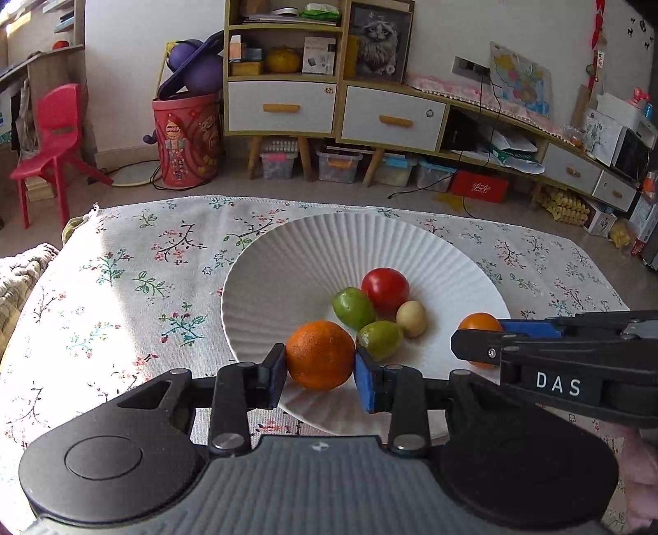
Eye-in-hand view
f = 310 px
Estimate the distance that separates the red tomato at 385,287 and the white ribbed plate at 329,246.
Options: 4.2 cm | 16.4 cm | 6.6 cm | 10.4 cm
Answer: 6.6 cm
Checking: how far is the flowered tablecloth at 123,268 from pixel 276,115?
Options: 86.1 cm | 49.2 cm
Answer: 86.1 cm
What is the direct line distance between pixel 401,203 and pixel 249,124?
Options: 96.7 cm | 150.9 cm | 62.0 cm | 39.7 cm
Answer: 62.0 cm
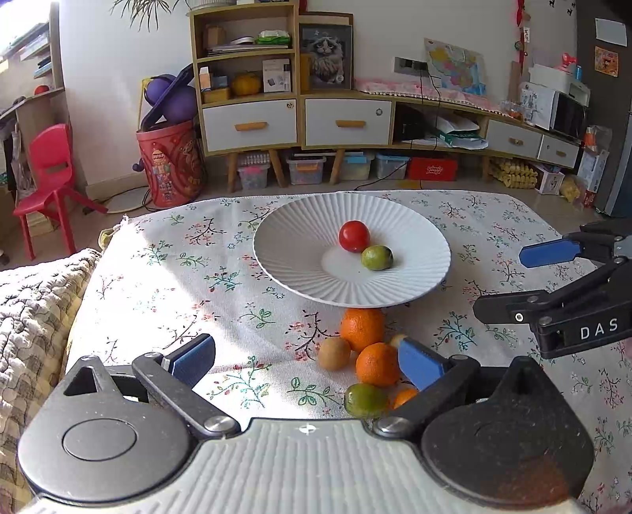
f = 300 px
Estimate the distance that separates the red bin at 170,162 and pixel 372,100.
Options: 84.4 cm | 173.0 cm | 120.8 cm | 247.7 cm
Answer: 84.4 cm
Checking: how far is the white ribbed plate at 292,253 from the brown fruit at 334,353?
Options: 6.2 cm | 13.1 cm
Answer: 13.1 cm
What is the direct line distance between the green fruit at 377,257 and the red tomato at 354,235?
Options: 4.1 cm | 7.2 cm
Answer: 4.1 cm
